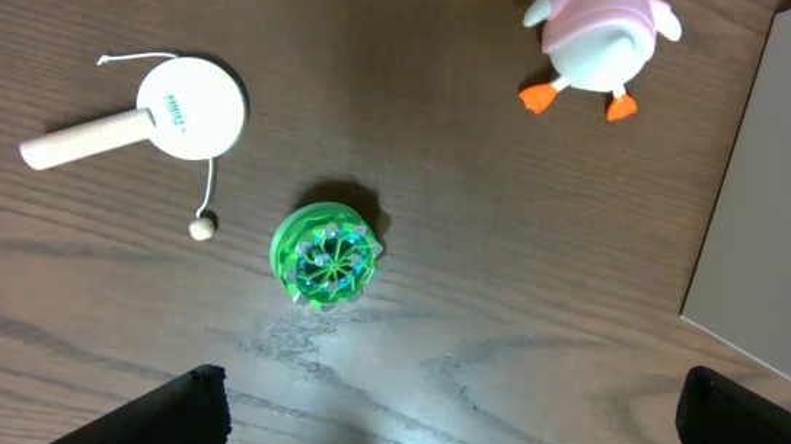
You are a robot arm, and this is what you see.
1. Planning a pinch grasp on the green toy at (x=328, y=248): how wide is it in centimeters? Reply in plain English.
The green toy at (x=328, y=248) is roughly 4.8 centimeters across.
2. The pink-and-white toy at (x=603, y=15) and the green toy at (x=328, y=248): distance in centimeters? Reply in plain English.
The distance of the pink-and-white toy at (x=603, y=15) from the green toy at (x=328, y=248) is about 16.8 centimeters.
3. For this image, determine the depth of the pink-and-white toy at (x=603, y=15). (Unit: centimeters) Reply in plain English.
The distance between the lens and the pink-and-white toy at (x=603, y=15) is 21.5 centimeters.
